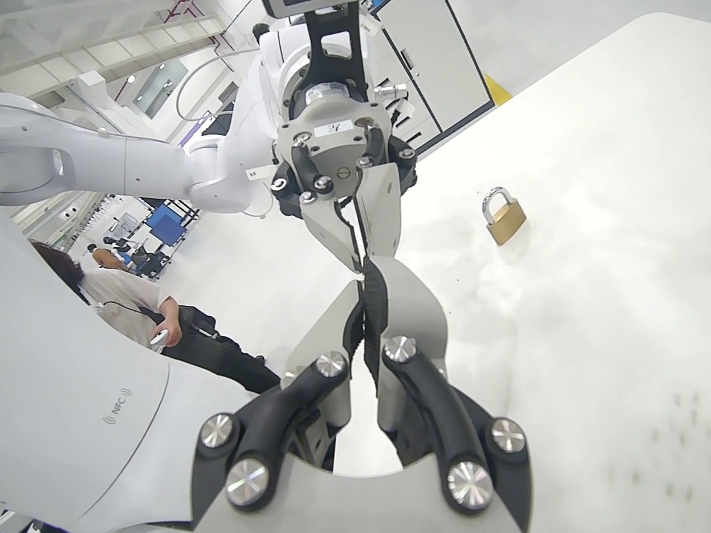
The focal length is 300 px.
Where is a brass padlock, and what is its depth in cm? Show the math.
Location: (510, 217)
Edge pixels: (487, 227), (516, 199)
Span in the image = √((516 − 487)² + (227 − 199)²) = 40 px
Actual span ≈ 4.4 cm
Depth = focal length × actual span ÷ span in the image = 300 × 4.4 ÷ 40 = 33.0 cm
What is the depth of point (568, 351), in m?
0.233
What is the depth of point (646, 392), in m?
0.184
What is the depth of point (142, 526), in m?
0.324
